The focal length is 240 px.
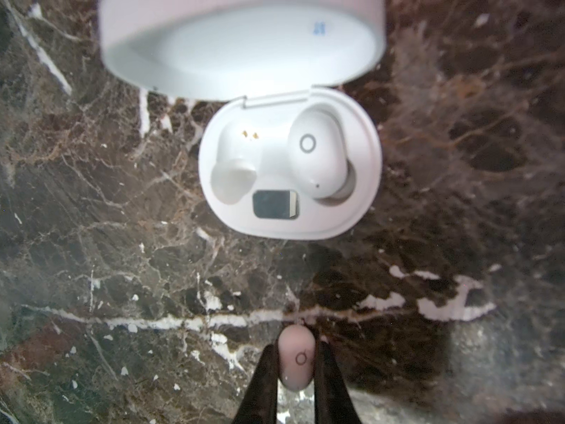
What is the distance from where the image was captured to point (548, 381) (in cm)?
6.6

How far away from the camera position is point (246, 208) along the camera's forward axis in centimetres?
7.7

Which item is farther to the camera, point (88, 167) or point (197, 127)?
point (88, 167)

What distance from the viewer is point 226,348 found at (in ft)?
0.38

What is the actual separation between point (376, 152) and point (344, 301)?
0.05 metres

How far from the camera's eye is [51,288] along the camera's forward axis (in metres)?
0.17

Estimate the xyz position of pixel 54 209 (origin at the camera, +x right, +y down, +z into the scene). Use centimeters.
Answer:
(-14.3, -0.1, 15.7)

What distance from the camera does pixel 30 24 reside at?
13.6cm

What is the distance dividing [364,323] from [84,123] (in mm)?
165

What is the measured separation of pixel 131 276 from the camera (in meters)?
0.14

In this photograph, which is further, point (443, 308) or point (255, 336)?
point (255, 336)

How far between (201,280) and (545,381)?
130 mm

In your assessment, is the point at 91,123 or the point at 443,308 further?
the point at 91,123

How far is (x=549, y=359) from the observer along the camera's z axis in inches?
2.56

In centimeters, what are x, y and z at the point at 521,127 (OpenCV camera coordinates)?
(6.4, -2.1, 6.1)

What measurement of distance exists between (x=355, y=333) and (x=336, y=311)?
0.01 meters

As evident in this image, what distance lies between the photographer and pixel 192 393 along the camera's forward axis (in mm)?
132

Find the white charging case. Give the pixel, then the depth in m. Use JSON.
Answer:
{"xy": [287, 220], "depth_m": 0.072}
